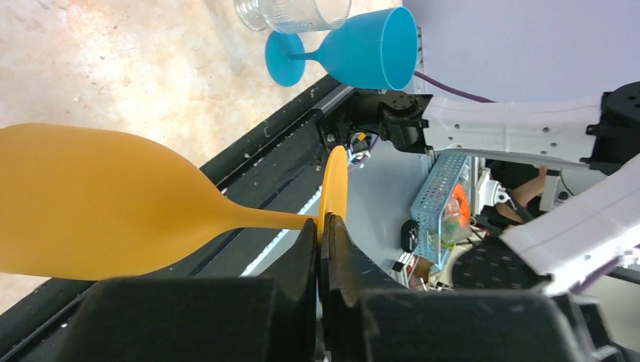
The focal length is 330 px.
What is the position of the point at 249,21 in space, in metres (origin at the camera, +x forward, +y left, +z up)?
(0.375, 0.088, 0.185)

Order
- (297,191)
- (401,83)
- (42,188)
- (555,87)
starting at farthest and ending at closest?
(555,87)
(297,191)
(401,83)
(42,188)

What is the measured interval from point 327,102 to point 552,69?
0.466m

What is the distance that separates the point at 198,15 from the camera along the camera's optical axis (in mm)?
328

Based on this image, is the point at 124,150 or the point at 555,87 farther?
the point at 555,87

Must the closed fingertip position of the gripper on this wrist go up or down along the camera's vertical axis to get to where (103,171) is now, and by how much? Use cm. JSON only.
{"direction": "up", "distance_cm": 2.4}

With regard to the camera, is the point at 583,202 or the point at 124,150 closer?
the point at 124,150

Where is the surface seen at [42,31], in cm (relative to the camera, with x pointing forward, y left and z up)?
(23.7, 20.8, 11.0)

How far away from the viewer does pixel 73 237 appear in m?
0.138

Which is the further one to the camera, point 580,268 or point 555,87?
point 555,87

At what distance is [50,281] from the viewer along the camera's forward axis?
0.894ft

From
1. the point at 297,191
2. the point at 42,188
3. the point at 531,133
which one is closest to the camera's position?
the point at 42,188

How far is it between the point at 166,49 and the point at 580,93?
0.729 metres

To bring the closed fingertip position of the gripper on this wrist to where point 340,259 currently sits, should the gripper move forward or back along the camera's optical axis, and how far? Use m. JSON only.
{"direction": "back", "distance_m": 0.056}

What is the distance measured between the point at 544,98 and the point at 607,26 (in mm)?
155

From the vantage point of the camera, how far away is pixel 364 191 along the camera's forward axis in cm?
66.4

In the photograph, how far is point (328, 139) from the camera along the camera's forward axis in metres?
0.523

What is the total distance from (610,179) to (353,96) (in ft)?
1.184

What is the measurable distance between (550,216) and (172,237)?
0.315 metres

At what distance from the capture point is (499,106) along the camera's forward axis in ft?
1.373

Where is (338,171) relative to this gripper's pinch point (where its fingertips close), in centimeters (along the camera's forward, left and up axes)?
(0.0, -0.6, 2.4)

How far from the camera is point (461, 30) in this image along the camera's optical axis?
2.261ft

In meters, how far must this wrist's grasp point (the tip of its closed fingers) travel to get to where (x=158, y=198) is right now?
0.076

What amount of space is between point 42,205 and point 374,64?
27.6cm

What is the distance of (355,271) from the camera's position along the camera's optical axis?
8.5cm

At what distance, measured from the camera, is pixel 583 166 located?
38.9cm

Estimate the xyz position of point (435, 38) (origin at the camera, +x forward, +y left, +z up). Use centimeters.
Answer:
(73.0, -24.9, 32.2)
